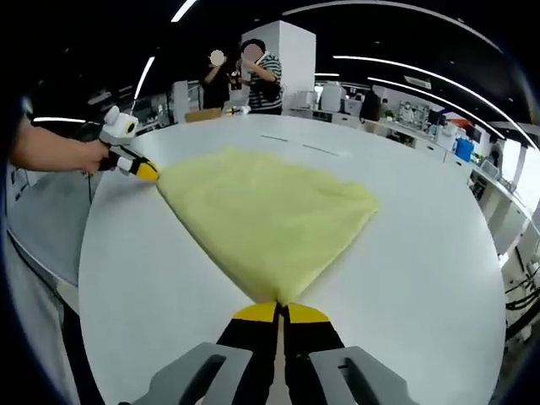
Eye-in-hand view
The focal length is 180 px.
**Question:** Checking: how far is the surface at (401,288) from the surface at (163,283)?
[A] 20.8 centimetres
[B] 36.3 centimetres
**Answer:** A

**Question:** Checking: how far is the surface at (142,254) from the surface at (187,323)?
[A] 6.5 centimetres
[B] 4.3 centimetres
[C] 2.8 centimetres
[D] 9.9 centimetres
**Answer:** D

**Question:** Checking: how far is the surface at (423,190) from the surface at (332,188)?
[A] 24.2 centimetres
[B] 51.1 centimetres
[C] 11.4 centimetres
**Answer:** A

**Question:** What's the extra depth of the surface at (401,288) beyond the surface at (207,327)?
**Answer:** 2.2 centimetres

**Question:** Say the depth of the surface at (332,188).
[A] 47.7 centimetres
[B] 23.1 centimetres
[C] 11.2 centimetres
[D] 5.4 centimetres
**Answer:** B

